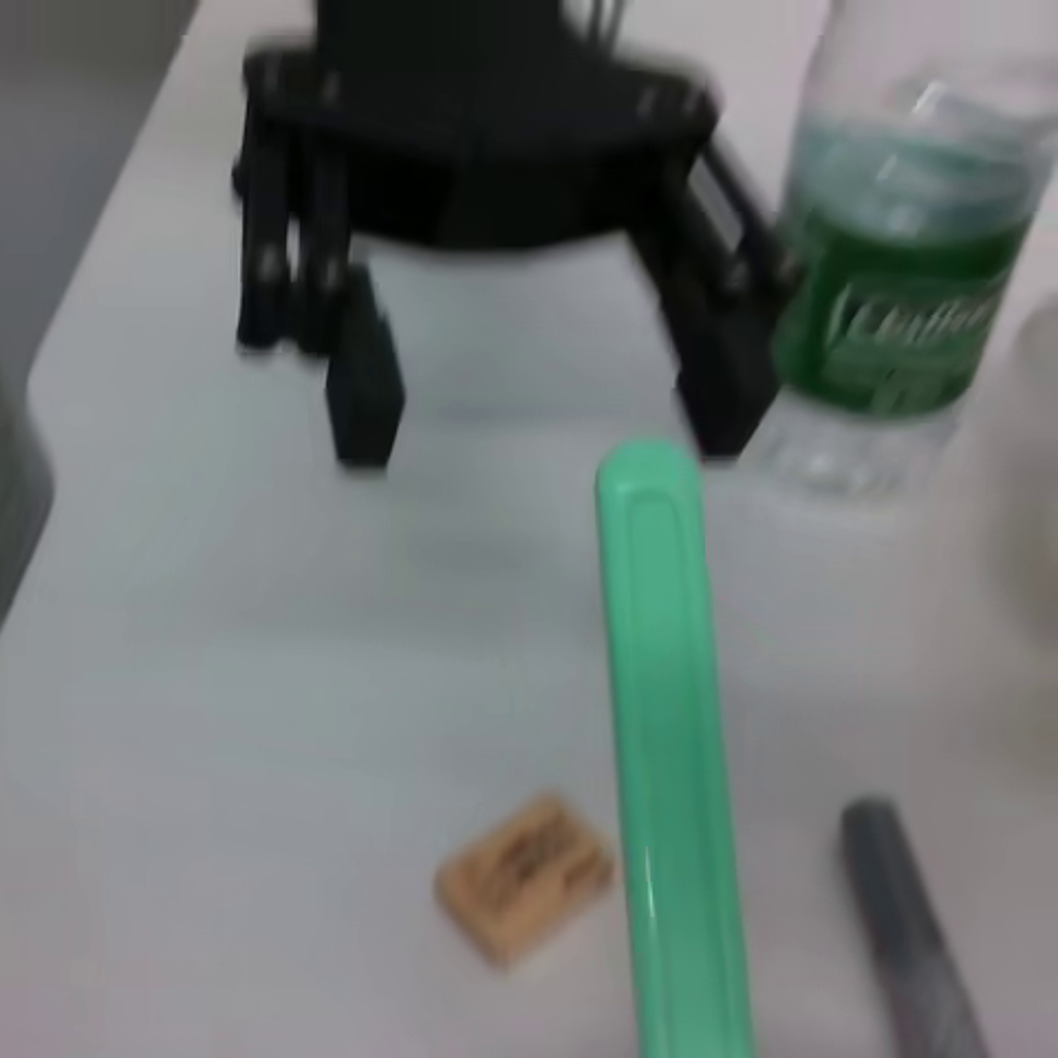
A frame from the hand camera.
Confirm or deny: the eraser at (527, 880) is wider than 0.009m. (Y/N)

Y

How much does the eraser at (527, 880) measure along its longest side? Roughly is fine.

0.03m

